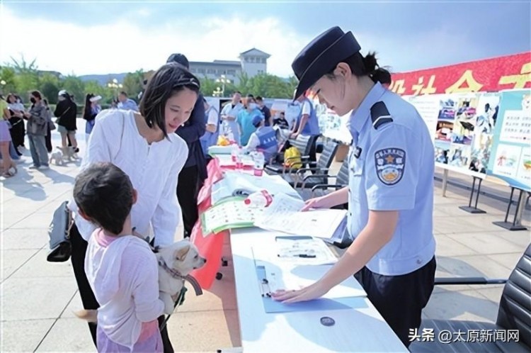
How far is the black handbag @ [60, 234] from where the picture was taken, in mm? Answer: About 1691 millimeters.
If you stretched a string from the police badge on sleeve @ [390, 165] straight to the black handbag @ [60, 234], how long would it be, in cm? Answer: They're about 130.2 centimeters apart.
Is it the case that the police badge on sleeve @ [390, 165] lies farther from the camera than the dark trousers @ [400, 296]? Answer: no
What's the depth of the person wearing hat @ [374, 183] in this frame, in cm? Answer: Maybe 122.1 centimeters.
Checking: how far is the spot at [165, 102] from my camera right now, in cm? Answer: Looks like 154.4 centimeters.
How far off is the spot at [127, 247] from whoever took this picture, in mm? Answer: The depth is 1336 millimeters.
